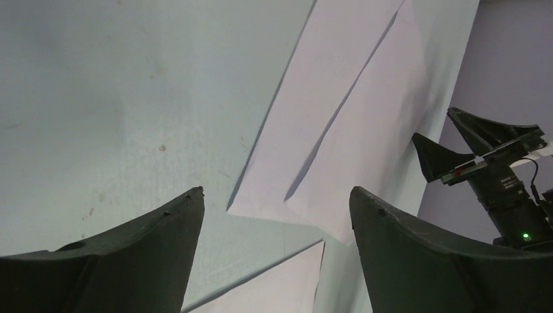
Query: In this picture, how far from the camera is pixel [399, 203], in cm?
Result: 54.0 cm
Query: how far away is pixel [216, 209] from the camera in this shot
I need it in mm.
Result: 237 mm
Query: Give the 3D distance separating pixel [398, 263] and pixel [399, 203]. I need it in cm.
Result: 49.5 cm
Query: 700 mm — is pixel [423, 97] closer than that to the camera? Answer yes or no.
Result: yes
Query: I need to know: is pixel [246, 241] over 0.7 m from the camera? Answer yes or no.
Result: no
